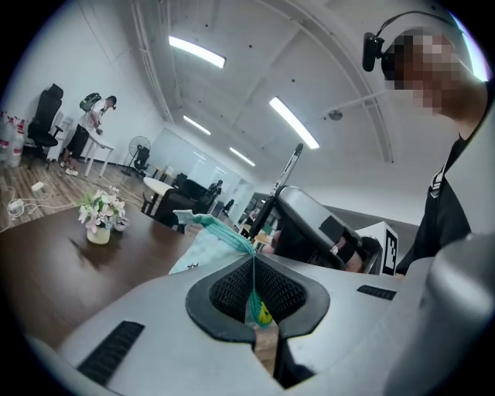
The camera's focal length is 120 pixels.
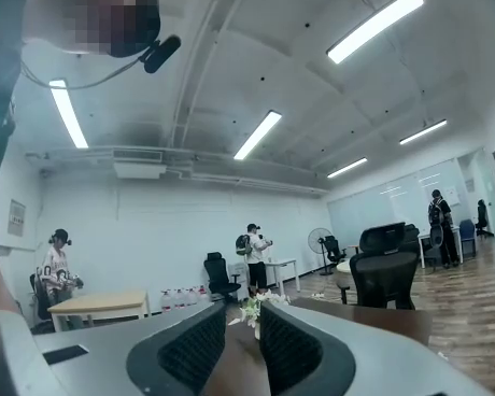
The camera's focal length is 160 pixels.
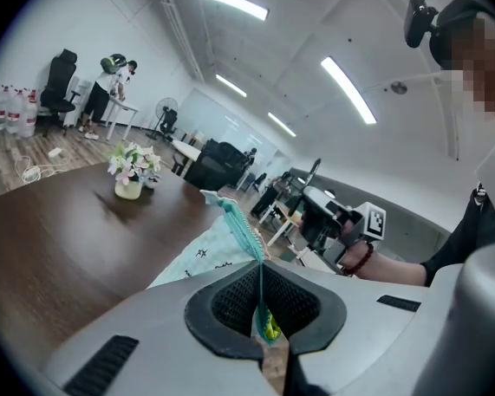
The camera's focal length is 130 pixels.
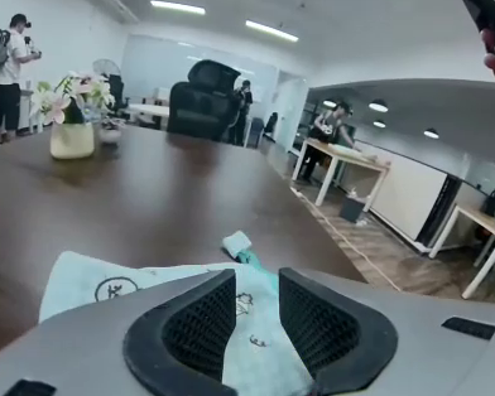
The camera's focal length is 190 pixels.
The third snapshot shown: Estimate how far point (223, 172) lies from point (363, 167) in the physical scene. around 3.31 meters
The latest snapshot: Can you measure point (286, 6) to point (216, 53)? around 2.18 meters
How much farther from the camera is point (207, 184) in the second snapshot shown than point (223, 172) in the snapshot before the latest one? 2.79 meters
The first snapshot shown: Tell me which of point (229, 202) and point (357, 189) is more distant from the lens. point (229, 202)
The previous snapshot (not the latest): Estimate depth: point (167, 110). around 3.60 meters
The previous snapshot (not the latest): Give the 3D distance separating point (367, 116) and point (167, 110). around 5.34 meters
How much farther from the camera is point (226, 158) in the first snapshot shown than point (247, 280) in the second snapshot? 2.23 meters
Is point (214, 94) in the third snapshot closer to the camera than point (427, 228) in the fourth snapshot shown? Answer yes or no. no
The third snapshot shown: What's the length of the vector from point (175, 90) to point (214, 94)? around 1.51 meters
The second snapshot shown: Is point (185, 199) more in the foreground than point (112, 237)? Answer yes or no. no
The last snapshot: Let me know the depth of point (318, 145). around 2.58 meters
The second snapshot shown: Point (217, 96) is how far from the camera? around 2.69 meters
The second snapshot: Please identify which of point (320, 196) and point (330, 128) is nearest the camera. point (330, 128)
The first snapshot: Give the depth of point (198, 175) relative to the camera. around 4.98 meters
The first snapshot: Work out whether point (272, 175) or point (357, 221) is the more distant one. point (272, 175)
